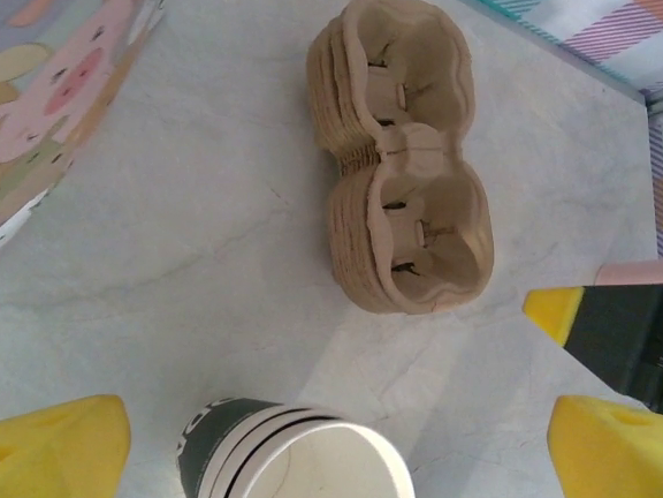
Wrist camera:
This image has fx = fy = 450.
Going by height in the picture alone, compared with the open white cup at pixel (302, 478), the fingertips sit higher.
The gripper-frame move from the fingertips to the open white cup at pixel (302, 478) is 2.0 cm left, 16.7 cm down and 11.2 cm forward.
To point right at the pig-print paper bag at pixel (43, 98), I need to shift 8.3 cm left and 5.5 cm up.
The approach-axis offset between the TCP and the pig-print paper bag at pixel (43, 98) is 6.4 cm.
